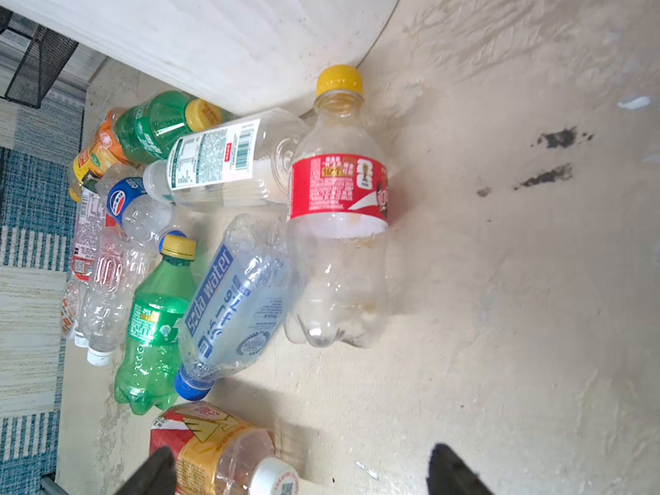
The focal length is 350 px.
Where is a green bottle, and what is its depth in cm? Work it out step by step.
Pixel: (149, 368)
Edges: (141, 414), (173, 235)
Size in the image = sqrt((173 - 141)**2 + (414 - 235)**2) = 182 px
Real size ~ 15.9 cm
Depth = focal length * real size / size in the image = 350 * 15.9 / 182 = 30.6 cm
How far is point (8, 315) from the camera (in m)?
0.638
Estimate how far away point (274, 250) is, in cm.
23.1
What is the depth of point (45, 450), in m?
0.658
